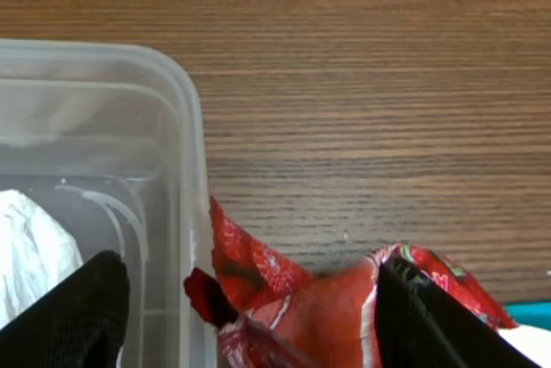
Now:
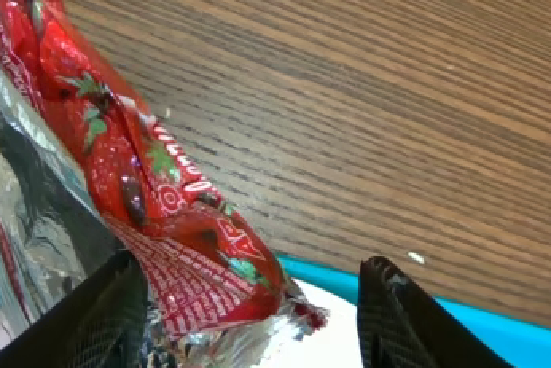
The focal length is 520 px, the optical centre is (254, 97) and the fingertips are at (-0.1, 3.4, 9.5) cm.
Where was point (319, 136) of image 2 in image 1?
[449, 212]
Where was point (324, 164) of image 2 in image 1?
[460, 231]
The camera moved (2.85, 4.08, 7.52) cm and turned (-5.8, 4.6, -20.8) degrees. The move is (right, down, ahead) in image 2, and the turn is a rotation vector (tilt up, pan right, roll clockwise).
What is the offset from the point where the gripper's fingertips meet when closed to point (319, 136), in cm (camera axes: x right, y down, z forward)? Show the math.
In image 1: (449, 212)
Lens distortion: small
Corrected for the turn = (449, 212) rotated by (5.8, -4.6, 20.8) degrees = (358, 208)
Parallax in y = 208 − 136 = 72 px
Pixels from centre = 208 − 97 = 111 px
Depth = (focal length × move down − pixels from centre × move ahead) ÷ parallax = (520 × 4.08 − 111 × 7.52) ÷ 72 = (2121.6 − 834.72) ÷ 72 = 1286.88 ÷ 72 = 17.9 cm
Right of the camera = (x − centre x) × depth ÷ focal length = (319 − 254) × 17.9 ÷ 520 = 2.2 cm
Down from the camera = (y − centre y) × depth ÷ focal length = (136 − 97) × 17.9 ÷ 520 = 1.3 cm
Offset = (right, down, depth) − fingertips = (2.2, 1.3, 17.9) − (-0.1, 3.4, 9.5) = (2.3, -2.1, 8.4) cm
If I closed now, would that point be between the fingertips? no
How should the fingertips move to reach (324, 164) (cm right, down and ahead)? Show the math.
In image 1: (460, 231)
Lens distortion: small
Corrected for the turn = (460, 231) rotated by (5.8, -4.6, 20.8) degrees = (361, 228)
Parallax in y = 228 − 164 = 64 px
Pixels from centre = 228 − 97 = 131 px
Depth = (focal length × move down − pixels from centre × move ahead) ÷ parallax = (520 × 4.08 − 131 × 7.52) ÷ 64 = (2121.6 − 985.12) ÷ 64 = 1136.48 ÷ 64 = 17.8 cm
Right of the camera = (x − centre x) × depth ÷ focal length = (324 − 254) × 17.8 ÷ 520 = 2.4 cm
Down from the camera = (y − centre y) × depth ÷ focal length = (164 − 97) × 17.8 ÷ 520 = 2.3 cm
Offset = (right, down, depth) − fingertips = (2.4, 2.3, 17.8) − (-0.1, 3.4, 9.5) = (2.5, -1.1, 8.3) cm
If I closed now, would that point be between the fingertips? no
